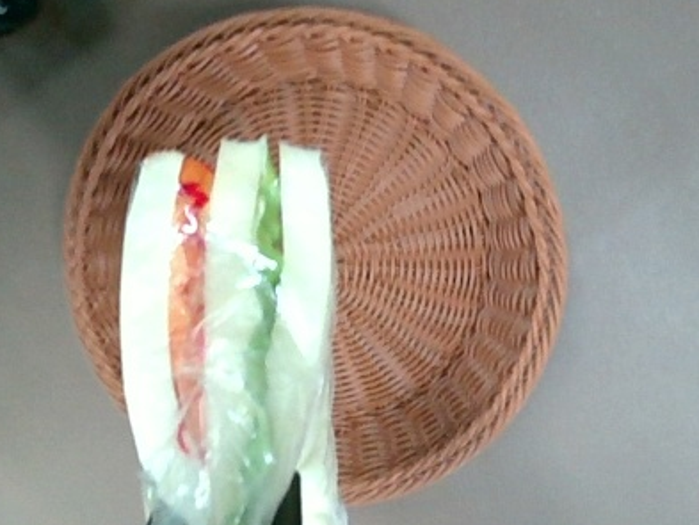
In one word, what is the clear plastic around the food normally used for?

Wrapping

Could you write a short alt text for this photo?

A sandwich in clear plastic wrap is held over a round brown woven basket on a grey surface.

I'd like the distance from the camera to point x=441, y=444. [metres]

0.415

Point x=146, y=360 is how far from the camera, in metres?

0.132

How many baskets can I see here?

There is one basket.

